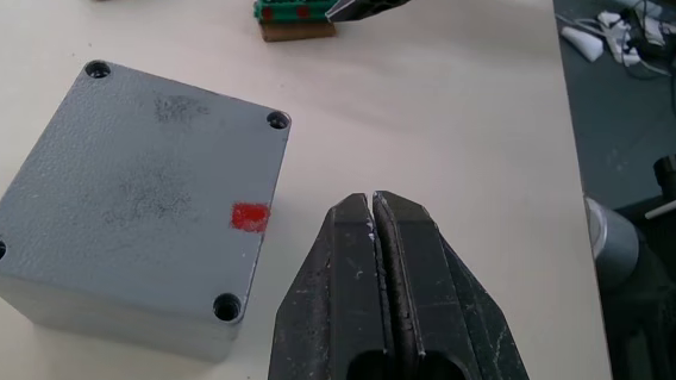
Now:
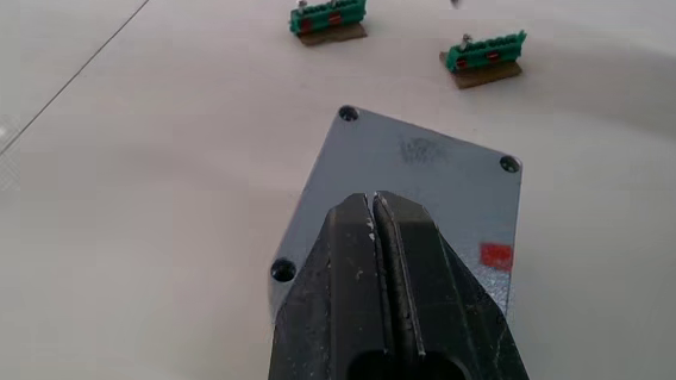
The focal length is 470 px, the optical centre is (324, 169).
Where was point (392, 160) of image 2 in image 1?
[143, 120]
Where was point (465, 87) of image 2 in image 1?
[273, 41]
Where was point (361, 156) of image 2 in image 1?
[106, 117]
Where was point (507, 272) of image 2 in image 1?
[260, 232]
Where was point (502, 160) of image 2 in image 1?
[271, 116]
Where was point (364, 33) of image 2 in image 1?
out of view
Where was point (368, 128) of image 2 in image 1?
[119, 85]
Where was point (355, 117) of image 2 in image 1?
[106, 73]
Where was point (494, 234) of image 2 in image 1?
[250, 194]
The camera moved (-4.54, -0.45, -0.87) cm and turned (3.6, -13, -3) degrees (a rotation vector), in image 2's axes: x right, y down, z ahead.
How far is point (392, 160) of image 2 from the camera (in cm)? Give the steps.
In image 1: (143, 120)
Lens distortion: small
Corrected for the turn = (143, 120) rotated by (-3.6, 13, 3) degrees = (260, 146)
Parallax in x = 260 - 392 = -132 px
Pixels from centre = 260 - 324 = -64 px
Depth = (focal length × move right - pixels from centre × move ahead) / parallax = (470 × (-4.54) - (-64) × (-0.87)) / (-132) = (-2133.8 - 55.68) / (-132) = -2189.48 / (-132) = 16.6 cm
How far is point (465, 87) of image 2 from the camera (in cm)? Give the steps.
In image 1: (273, 41)
Lens distortion: small
Corrected for the turn = (273, 41) rotated by (-3.6, 13, 3) degrees = (386, 72)
Parallax in x = 386 - 465 = -79 px
Pixels from centre = 386 - 324 = 62 px
Depth = (focal length × move right - pixels from centre × move ahead) / parallax = (470 × (-4.54) - 62 × (-0.87)) / (-79) = (-2133.8 - (-53.94)) / (-79) = -2079.86 / (-79) = 26.3 cm
